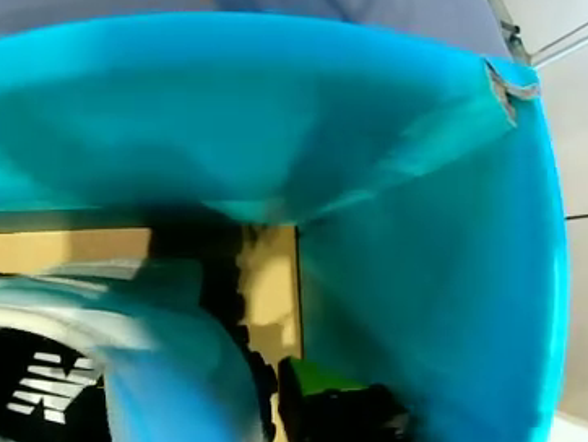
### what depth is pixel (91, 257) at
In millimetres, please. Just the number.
143

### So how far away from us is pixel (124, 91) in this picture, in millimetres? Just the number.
39

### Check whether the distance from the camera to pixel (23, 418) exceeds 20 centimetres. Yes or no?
no

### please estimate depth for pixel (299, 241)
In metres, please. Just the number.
0.17

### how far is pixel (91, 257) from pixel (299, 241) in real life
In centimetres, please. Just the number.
10

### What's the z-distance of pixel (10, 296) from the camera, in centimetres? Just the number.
7

